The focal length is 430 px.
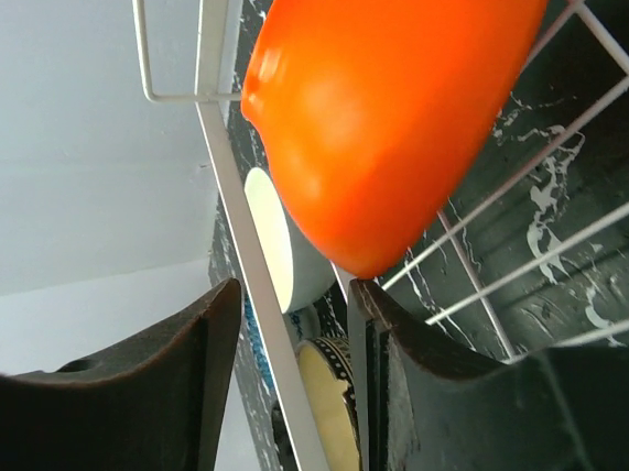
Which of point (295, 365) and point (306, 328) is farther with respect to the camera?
point (306, 328)

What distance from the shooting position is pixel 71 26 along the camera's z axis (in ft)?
1.59

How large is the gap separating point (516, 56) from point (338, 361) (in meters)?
0.22

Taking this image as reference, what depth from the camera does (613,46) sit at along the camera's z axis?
0.15 m

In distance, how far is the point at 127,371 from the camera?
0.07 m

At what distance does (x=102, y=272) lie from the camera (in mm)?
972

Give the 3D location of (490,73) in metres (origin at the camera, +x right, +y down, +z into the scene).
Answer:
(0.041, -0.037, 0.099)

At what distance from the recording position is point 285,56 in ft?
0.41

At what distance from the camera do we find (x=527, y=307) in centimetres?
19.9

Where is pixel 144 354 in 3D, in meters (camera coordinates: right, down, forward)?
(-0.031, 0.022, 0.079)

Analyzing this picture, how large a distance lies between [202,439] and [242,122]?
1.724 feet

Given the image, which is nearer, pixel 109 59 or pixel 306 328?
pixel 306 328

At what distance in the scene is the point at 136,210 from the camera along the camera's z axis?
0.81m

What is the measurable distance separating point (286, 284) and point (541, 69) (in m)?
0.21

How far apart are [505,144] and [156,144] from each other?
60.0 cm

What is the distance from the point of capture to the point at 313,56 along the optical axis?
0.386 ft

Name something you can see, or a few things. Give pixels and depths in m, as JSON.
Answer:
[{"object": "red bowl", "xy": [396, 111], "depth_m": 0.104}]

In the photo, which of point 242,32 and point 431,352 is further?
point 242,32
